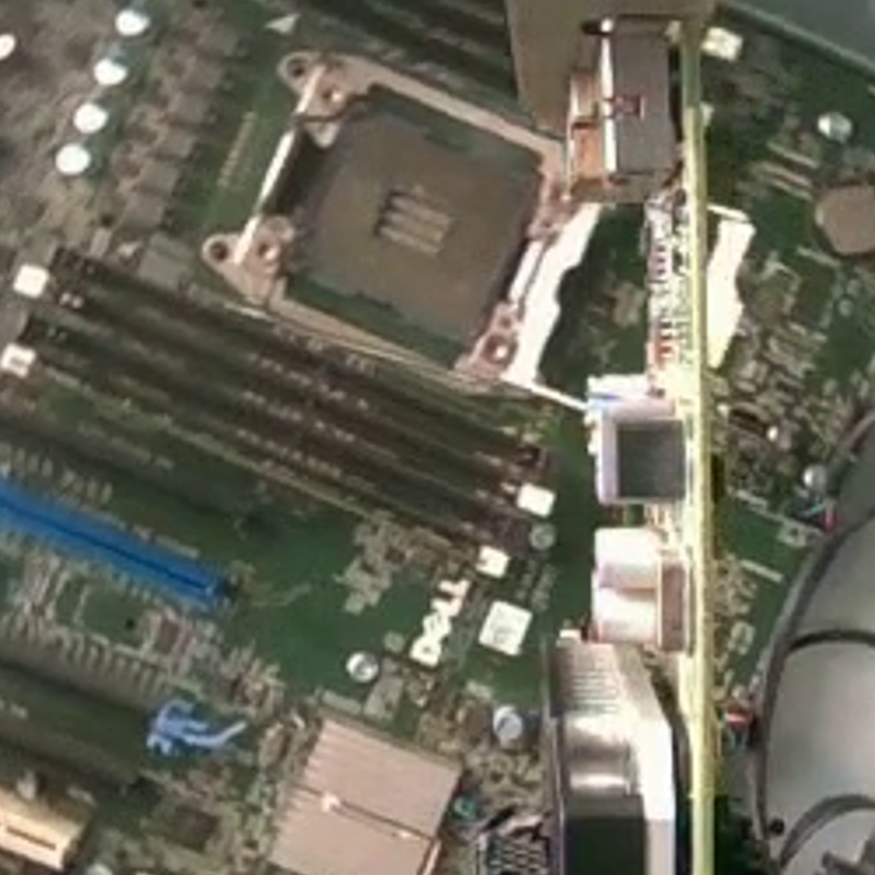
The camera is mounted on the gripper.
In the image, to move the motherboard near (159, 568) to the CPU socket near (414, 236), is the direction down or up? Up
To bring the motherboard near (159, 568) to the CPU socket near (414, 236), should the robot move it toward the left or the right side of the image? Right
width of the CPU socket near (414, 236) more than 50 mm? Yes
